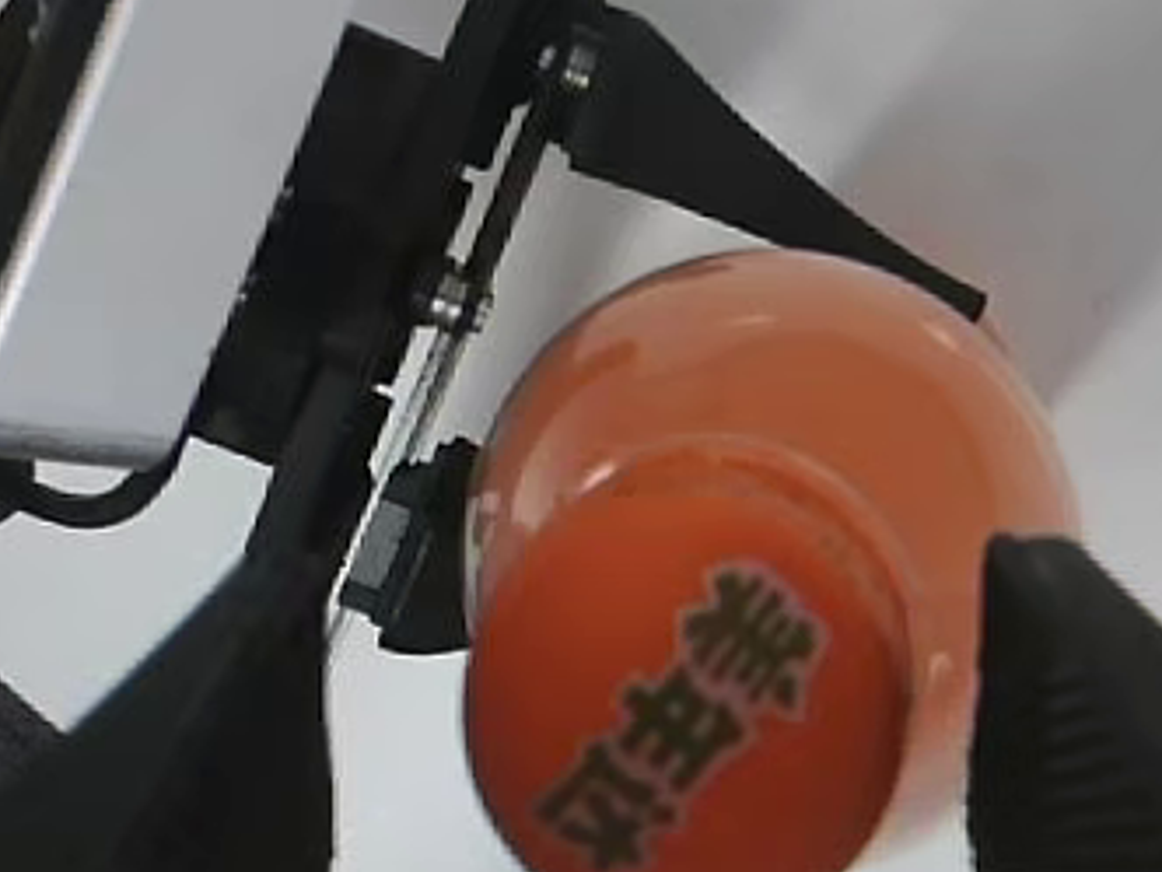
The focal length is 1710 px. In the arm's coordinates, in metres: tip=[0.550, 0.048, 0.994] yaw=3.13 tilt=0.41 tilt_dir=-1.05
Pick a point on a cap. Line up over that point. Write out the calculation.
Cap: pixel (684, 719)
Where the gripper would land: (656, 681)
Gap right in the picture: about 0.004 m
Gap up in the picture: about 0.001 m
Picture right, in the arm's axes = (cos(yaw), sin(yaw)) = (cos(3.13), sin(3.13)) = (-1.000, 0.012)
Picture up, in the arm's axes = (-sin(yaw), cos(yaw)) = (-0.012, -1.000)
Move = gap right * picture right + gap up * picture up = 0.004 * (-1.000, 0.012) + 0.001 * (-0.012, -1.000) = (-0.004, -0.001) m
Target = tip + move = (0.550, 0.048) + (-0.004, -0.001) = (0.546, 0.047) m
Length of the move = sqrt((-0.004)^2 + (-0.001)^2) = 0.004 m
Lined up before the move (within 0.02 m)? 0.004 < 0.02, so yes
